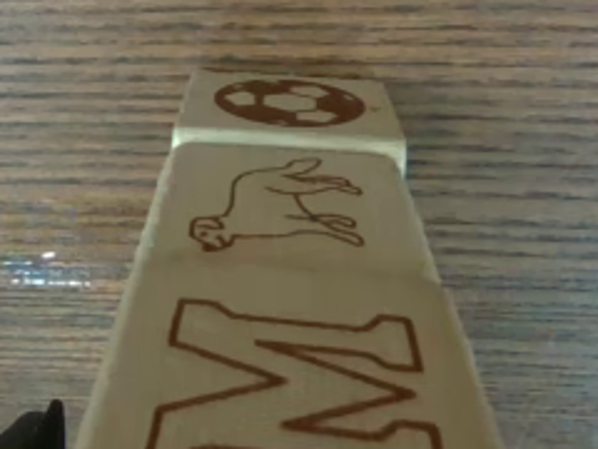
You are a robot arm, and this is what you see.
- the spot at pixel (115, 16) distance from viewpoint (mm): 126
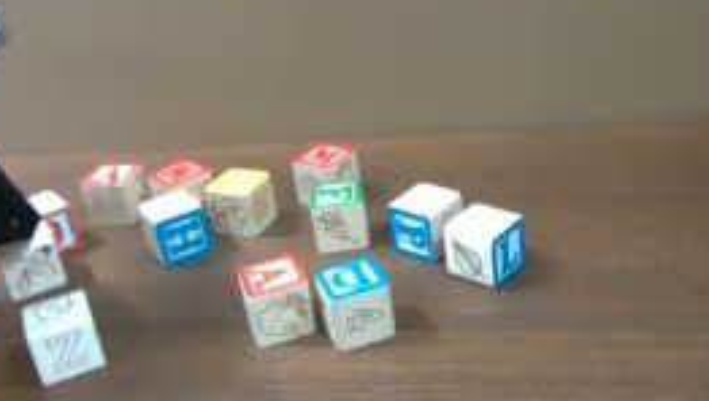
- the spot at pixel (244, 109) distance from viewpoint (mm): 660
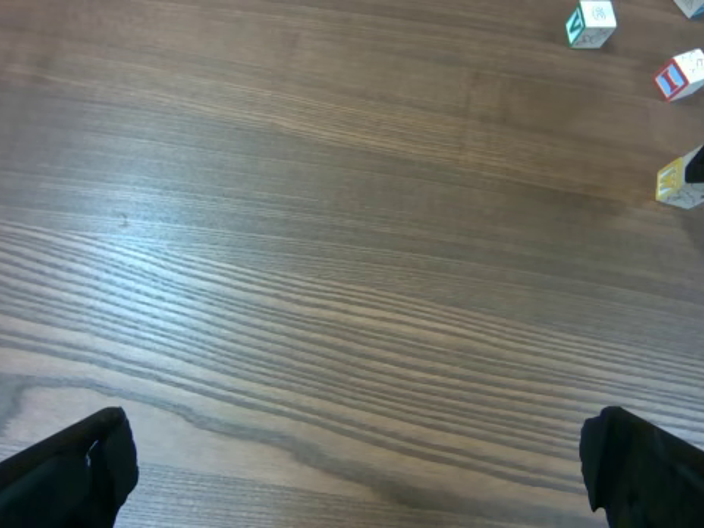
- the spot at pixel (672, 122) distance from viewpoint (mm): 433
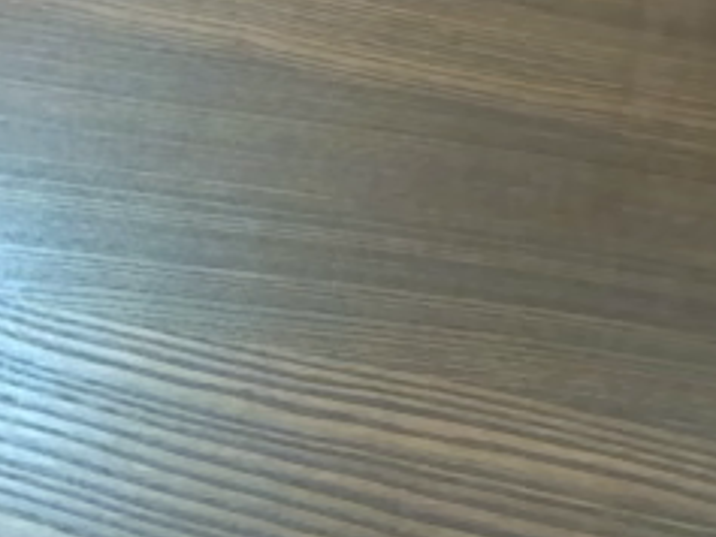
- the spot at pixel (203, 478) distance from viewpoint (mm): 359
